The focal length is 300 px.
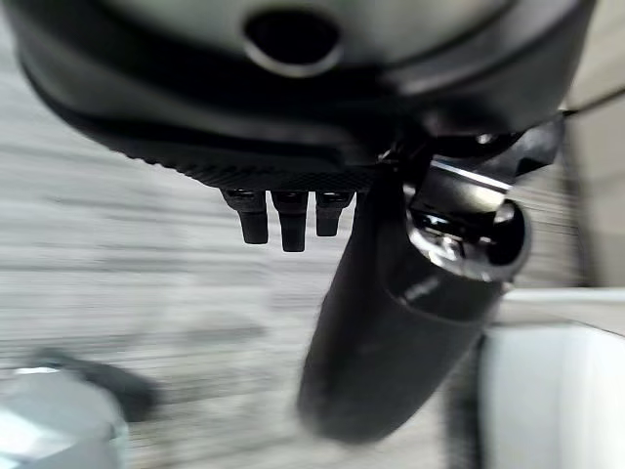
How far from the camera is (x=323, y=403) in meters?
0.085

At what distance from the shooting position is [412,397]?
0.074m

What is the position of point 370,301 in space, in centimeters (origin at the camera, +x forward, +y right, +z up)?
(6.6, 1.0, -1.2)

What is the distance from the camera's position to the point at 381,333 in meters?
0.066

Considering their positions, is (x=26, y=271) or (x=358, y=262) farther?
(x=26, y=271)

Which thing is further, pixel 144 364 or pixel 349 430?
pixel 144 364

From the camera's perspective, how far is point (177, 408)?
22.15 inches

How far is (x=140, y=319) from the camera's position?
55.3cm

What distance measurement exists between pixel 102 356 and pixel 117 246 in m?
0.196

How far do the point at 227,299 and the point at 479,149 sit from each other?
61.4 cm

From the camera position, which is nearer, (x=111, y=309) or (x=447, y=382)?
(x=111, y=309)

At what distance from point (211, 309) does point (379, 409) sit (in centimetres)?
58.3

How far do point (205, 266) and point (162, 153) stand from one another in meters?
0.579

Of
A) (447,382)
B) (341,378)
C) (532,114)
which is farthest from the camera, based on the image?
(447,382)

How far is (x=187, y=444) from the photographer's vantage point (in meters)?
0.563

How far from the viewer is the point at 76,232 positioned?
531mm

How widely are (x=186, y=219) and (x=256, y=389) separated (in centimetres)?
37.8

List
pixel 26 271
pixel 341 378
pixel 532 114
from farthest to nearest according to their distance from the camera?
pixel 26 271 > pixel 341 378 > pixel 532 114

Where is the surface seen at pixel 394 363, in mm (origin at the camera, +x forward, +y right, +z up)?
(69, 16, -27)

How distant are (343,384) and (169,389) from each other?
2.020ft

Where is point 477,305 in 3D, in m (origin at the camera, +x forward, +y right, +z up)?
(0.059, 0.030, -0.012)

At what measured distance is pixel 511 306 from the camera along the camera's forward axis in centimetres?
63.6

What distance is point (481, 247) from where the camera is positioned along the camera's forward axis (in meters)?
0.061
